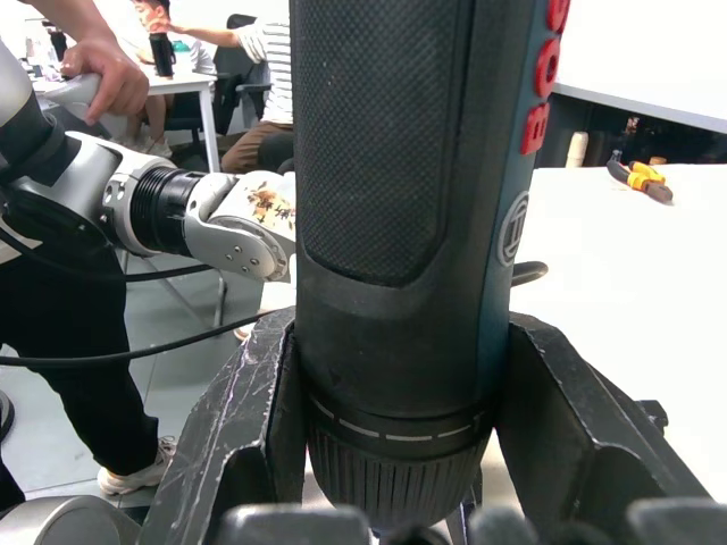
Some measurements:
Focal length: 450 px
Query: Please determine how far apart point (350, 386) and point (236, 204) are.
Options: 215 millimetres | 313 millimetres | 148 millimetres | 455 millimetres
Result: 215 millimetres
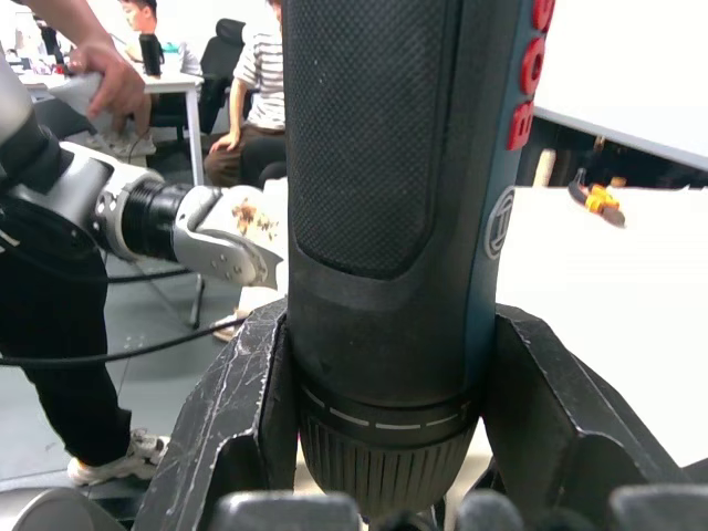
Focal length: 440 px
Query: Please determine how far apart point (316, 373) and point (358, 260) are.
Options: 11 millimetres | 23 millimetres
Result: 23 millimetres
